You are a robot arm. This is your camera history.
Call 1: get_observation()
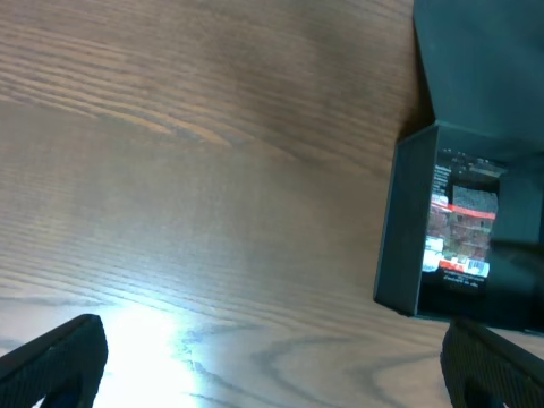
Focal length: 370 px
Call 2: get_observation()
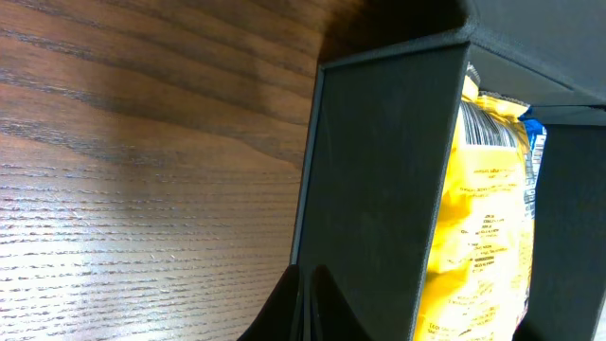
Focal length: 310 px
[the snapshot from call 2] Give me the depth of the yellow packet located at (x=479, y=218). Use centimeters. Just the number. 11.8
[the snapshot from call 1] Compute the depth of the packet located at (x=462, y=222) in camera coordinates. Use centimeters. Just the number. 41.0
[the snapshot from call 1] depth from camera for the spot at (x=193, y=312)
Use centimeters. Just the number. 37.9
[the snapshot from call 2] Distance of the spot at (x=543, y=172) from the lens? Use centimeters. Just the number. 22.6
